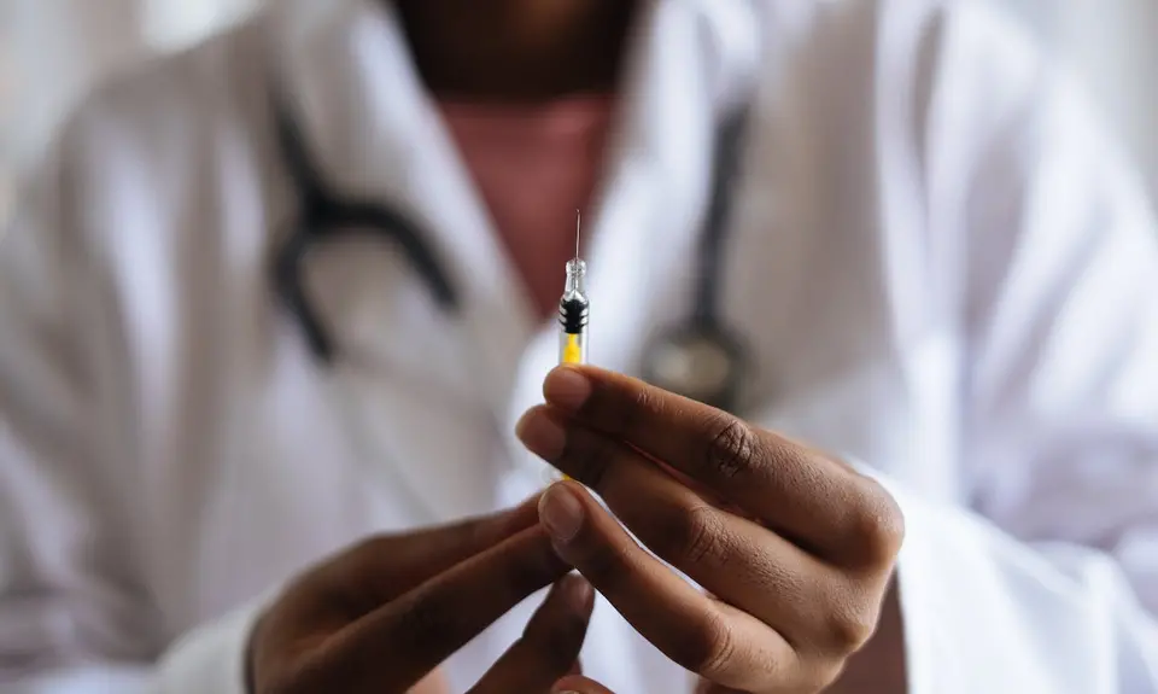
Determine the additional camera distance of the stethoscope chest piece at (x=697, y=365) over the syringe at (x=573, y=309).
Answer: Along the optical axis, the stethoscope chest piece at (x=697, y=365) is offset behind the syringe at (x=573, y=309) by 20.7 cm.
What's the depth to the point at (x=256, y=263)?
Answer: The camera's distance to the point at (x=256, y=263) comes out to 62.2 cm.
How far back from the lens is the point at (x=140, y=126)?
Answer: In camera coordinates, the point at (x=140, y=126) has a depth of 64.1 cm.
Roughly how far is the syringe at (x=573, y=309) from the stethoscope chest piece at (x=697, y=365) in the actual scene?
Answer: Measured in 3D, the distance from the syringe at (x=573, y=309) to the stethoscope chest piece at (x=697, y=365) is 21.4 cm.
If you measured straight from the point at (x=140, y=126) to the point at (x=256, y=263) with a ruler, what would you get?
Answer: Straight-line distance, the point at (x=140, y=126) to the point at (x=256, y=263): 8.9 cm.
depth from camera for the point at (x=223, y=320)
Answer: From where the picture was taken, the point at (x=223, y=320) is about 61.7 cm away.
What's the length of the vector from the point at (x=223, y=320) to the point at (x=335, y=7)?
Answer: From the point at (x=223, y=320) to the point at (x=335, y=7) it is 15.1 cm.
